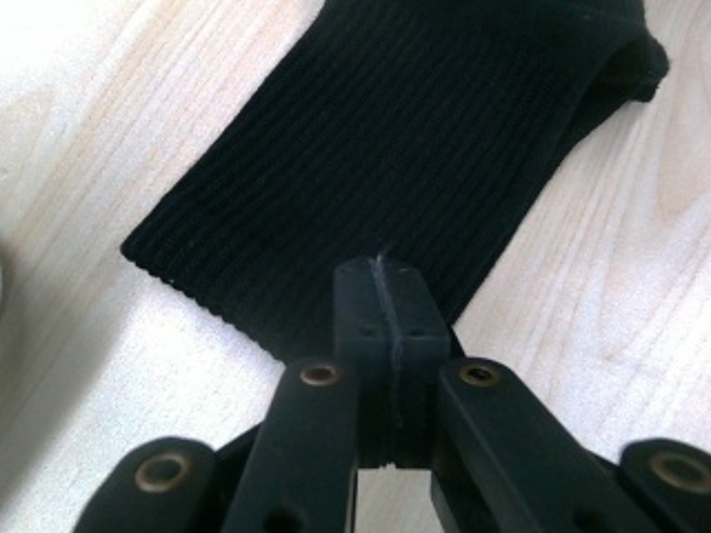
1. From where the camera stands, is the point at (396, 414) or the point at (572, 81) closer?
point at (396, 414)
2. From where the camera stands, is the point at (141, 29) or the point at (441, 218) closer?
point at (441, 218)
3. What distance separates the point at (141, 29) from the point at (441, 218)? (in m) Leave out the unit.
0.104
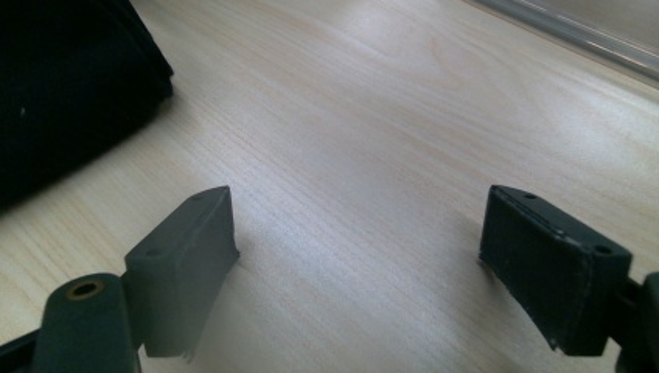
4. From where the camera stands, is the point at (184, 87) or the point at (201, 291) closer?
point at (201, 291)
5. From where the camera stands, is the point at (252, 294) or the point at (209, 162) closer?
point at (252, 294)
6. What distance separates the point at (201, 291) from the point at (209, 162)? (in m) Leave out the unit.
0.066
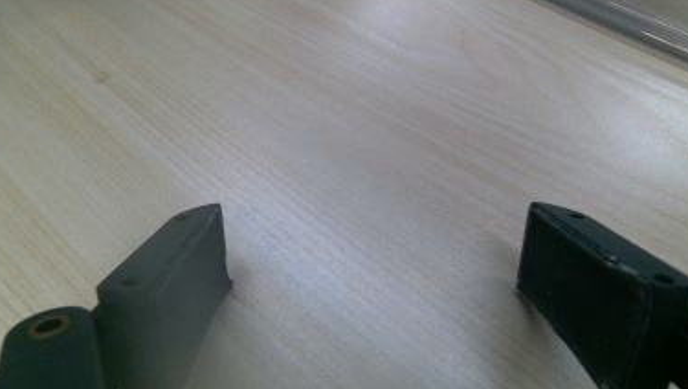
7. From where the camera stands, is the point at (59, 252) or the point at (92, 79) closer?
point at (59, 252)
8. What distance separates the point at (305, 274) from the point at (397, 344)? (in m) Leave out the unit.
0.029
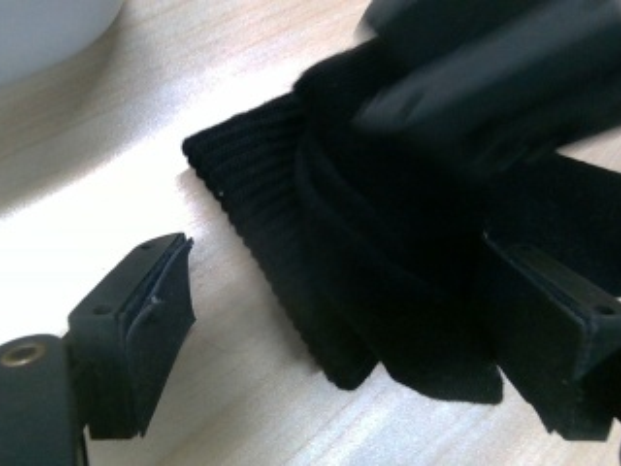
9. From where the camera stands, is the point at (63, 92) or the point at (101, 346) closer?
point at (101, 346)
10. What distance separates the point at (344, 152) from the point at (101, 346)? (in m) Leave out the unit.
0.060
